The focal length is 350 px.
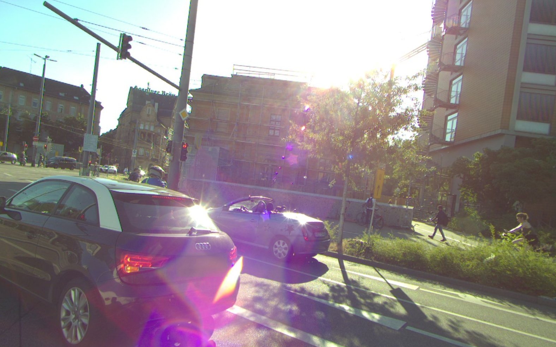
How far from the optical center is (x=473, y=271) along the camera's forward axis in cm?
855

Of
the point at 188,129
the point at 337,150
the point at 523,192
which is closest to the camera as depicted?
the point at 337,150

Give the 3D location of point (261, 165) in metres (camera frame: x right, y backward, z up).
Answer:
(-1.91, -39.17, 0.89)

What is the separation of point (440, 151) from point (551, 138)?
11.8 m

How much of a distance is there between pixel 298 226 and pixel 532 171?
21949 mm

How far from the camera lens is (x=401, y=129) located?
11150mm

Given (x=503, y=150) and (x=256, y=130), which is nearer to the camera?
(x=503, y=150)

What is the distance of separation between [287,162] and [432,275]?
3071 centimetres

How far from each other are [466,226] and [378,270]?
62.6 feet

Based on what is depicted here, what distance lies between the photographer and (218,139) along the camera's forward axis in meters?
39.2

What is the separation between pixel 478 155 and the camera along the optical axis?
1015 inches

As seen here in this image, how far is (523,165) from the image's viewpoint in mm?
23053

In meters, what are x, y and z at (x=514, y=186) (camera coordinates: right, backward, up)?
(15.17, -22.92, -0.85)

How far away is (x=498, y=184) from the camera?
23.7 meters

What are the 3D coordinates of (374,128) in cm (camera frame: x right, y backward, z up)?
(286, -1055, 128)

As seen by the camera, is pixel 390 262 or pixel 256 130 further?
pixel 256 130

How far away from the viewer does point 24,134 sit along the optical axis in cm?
7360

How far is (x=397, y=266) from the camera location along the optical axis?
9.47 metres

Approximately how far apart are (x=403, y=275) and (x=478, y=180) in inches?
827

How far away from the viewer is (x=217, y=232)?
12.0ft

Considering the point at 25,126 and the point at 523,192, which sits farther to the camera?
the point at 25,126

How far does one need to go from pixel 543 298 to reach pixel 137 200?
889 cm

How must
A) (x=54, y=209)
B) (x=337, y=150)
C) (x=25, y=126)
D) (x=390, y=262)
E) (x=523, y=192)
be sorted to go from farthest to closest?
(x=25, y=126) > (x=523, y=192) > (x=337, y=150) > (x=390, y=262) > (x=54, y=209)
